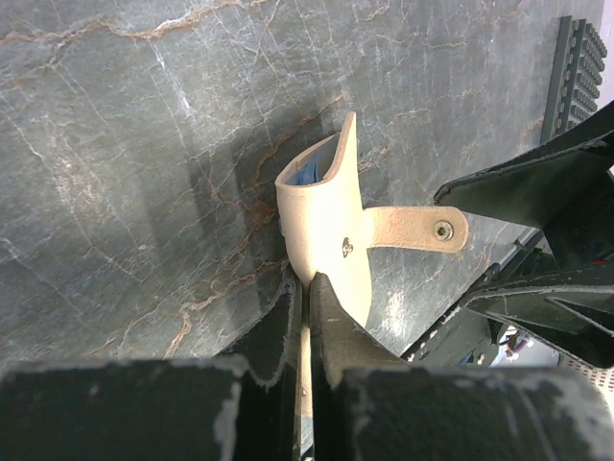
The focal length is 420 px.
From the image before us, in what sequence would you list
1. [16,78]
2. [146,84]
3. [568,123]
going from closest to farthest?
[16,78], [146,84], [568,123]

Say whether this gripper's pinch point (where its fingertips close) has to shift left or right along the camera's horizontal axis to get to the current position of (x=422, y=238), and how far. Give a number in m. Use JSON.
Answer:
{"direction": "right", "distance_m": 0.049}

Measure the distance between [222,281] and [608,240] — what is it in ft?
0.647

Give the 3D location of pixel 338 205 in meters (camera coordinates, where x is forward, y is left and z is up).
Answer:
(0.134, -0.010, 0.008)

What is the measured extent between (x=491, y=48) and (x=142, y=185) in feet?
0.913

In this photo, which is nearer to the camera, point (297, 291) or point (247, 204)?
point (297, 291)

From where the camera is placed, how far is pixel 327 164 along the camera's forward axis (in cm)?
14.9

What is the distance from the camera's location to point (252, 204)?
16.0 centimetres

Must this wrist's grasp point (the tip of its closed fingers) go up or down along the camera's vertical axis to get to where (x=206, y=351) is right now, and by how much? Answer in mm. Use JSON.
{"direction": "down", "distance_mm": 27}

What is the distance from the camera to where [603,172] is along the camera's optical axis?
0.220 meters

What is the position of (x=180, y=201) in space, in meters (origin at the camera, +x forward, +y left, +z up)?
(0.137, 0.042, 0.010)

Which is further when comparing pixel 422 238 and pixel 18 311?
pixel 422 238

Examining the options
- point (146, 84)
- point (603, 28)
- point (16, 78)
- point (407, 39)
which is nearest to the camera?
point (16, 78)

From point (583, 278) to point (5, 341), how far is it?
205 millimetres

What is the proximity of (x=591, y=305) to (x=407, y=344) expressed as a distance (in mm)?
124

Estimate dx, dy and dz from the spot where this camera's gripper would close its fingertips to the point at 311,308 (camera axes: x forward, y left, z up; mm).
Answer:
(-40, -1, -2)

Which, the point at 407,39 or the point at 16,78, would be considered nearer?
the point at 16,78

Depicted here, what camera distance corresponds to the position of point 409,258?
0.262m

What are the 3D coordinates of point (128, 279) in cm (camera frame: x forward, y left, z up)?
(12.9, 5.5, -1.5)

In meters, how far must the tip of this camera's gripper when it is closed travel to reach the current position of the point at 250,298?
0.031

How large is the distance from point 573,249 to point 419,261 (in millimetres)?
88

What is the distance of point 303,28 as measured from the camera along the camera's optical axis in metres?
0.162

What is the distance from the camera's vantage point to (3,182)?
0.101m

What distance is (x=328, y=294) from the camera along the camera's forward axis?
12.0 cm

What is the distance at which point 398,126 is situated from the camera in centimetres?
22.5

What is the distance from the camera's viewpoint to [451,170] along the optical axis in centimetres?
28.4

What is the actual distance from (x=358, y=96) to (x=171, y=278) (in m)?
0.119
